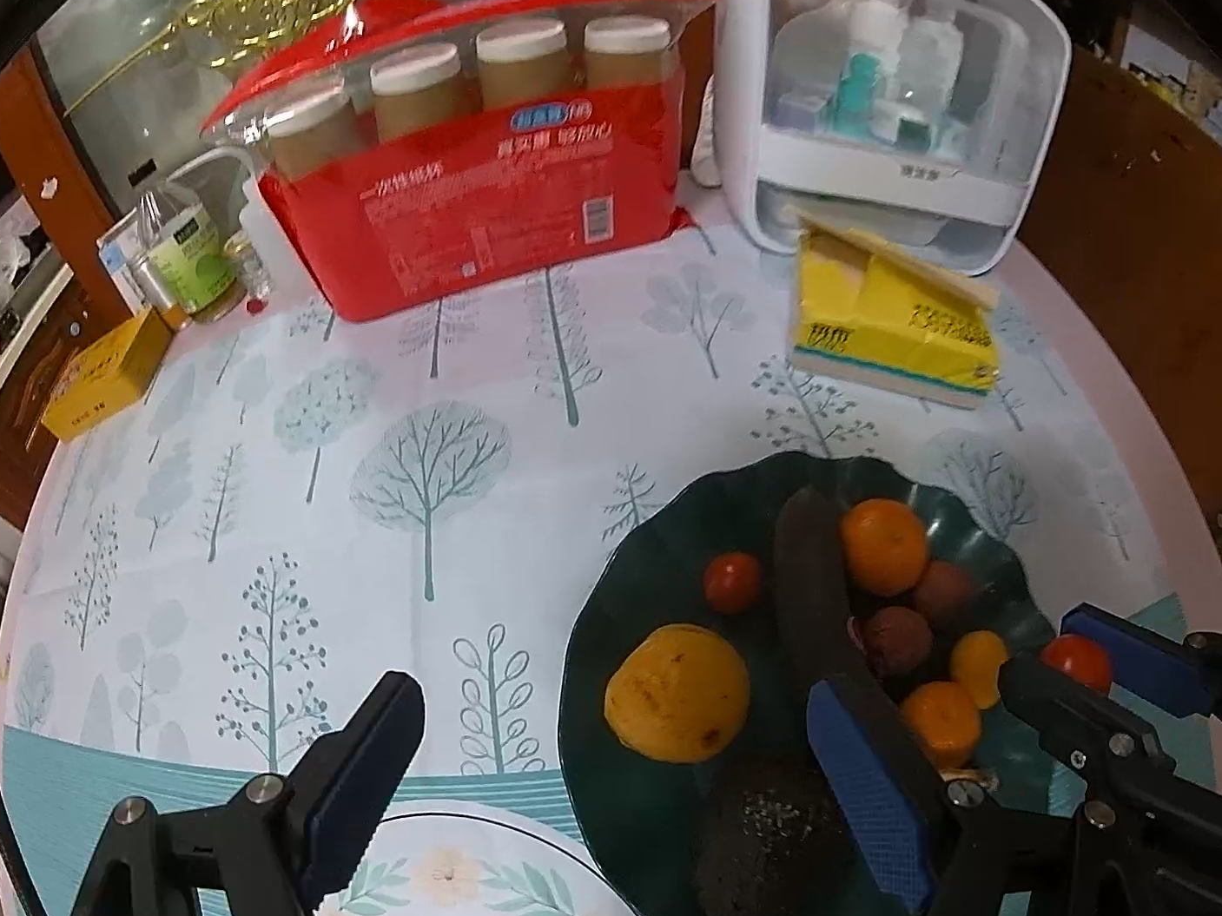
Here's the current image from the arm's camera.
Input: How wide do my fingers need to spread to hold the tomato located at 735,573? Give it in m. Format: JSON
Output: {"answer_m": 0.025}
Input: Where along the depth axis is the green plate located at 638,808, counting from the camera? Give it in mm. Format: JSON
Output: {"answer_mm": 191}
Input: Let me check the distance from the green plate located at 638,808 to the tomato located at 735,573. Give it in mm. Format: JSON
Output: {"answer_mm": 104}
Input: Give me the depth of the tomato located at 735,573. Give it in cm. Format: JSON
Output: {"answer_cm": 21.9}
